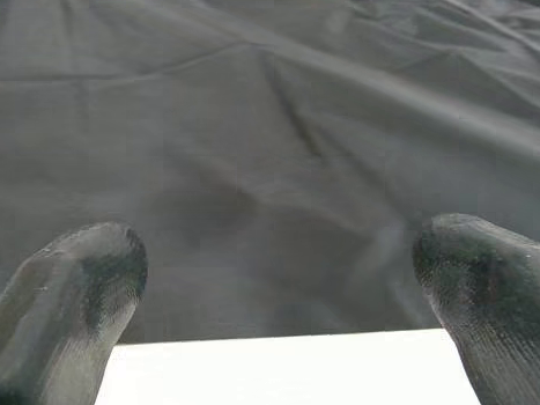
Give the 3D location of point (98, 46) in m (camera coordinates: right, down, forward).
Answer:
(-0.120, -0.109, 0.323)

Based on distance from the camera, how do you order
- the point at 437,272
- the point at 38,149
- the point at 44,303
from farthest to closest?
the point at 38,149 > the point at 437,272 > the point at 44,303

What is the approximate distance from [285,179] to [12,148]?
5.36 inches

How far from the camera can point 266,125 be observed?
280 millimetres

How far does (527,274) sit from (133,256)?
69mm

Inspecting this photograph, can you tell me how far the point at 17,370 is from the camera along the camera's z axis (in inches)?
2.17

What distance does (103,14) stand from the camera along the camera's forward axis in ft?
1.20

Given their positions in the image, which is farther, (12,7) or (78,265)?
(12,7)

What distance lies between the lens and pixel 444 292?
0.306 ft

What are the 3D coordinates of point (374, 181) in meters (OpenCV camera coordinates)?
(0.054, -0.011, 0.251)

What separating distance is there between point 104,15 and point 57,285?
1.152ft

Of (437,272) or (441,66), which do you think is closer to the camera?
(437,272)

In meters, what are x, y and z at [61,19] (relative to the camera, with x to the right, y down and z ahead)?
(-0.157, -0.138, 0.346)

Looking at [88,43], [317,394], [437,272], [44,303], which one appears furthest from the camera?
[88,43]

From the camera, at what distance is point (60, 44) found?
1.036 feet

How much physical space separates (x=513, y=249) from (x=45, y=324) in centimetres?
7.1

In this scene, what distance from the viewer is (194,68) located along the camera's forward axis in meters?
0.32

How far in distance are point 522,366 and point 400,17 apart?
49.8 cm

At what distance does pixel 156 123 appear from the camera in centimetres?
26.4

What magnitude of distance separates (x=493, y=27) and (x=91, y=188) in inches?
19.74

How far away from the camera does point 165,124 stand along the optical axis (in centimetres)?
26.5

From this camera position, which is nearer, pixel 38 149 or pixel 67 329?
pixel 67 329

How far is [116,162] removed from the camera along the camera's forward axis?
231 millimetres
